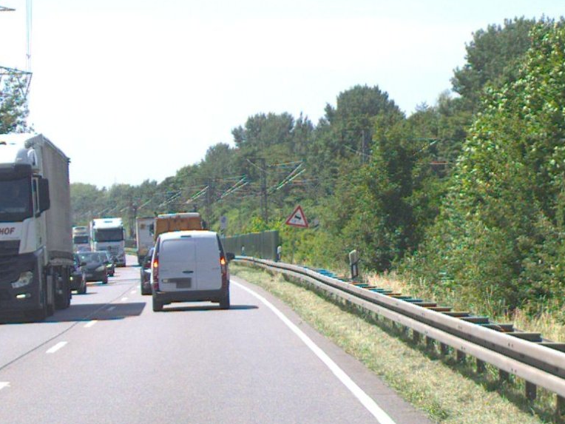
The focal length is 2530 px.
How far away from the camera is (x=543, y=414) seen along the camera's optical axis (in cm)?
2051

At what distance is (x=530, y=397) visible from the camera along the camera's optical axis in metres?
21.9

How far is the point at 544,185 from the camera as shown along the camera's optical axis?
4099 cm

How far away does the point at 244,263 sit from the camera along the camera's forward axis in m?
55.5

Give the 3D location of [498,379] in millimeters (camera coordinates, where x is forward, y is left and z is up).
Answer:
(24775, -2109, -1633)

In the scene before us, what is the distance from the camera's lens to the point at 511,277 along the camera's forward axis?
40978 millimetres

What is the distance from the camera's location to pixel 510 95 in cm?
4324

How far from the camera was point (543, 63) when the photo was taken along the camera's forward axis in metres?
43.6

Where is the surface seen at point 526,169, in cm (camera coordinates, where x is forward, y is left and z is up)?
(4105, -395, 68)

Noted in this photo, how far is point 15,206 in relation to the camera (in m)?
52.9

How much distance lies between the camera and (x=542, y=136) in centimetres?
4190

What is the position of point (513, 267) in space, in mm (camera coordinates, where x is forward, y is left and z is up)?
(40617, -3696, -879)
